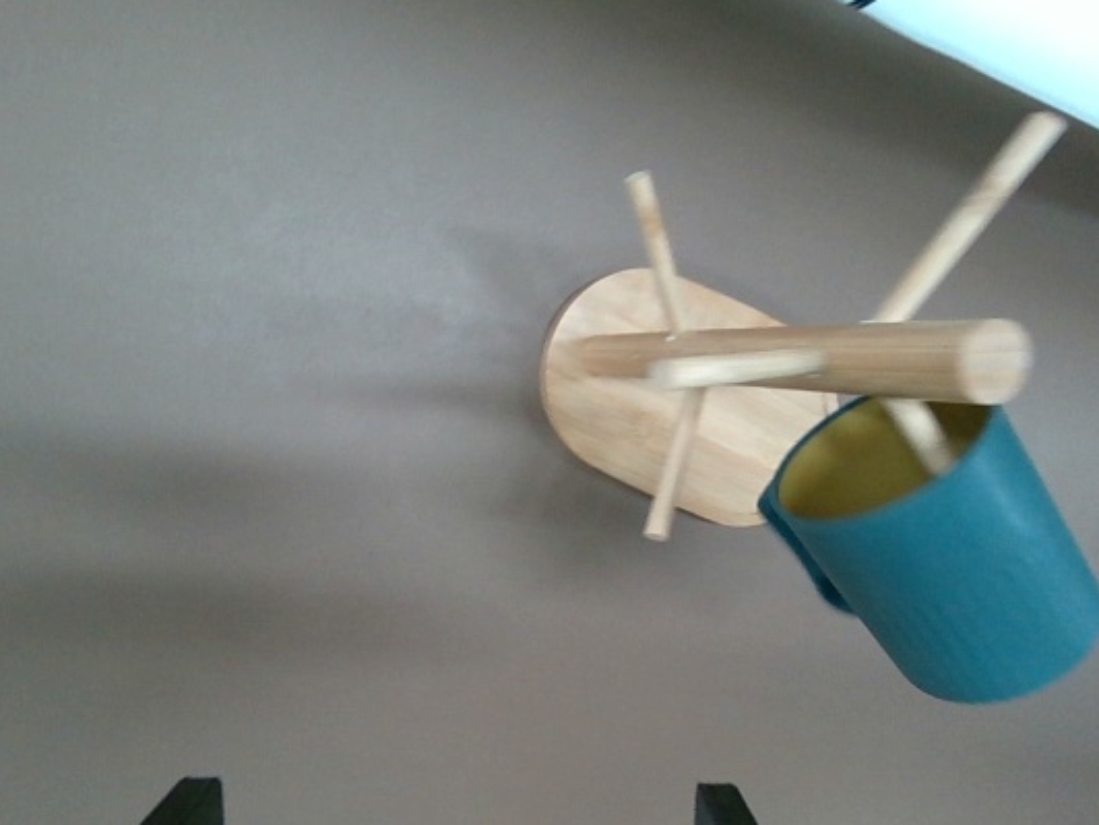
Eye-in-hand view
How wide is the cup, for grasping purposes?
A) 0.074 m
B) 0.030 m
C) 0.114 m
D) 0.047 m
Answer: A) 0.074 m
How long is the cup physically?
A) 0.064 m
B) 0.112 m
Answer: B) 0.112 m
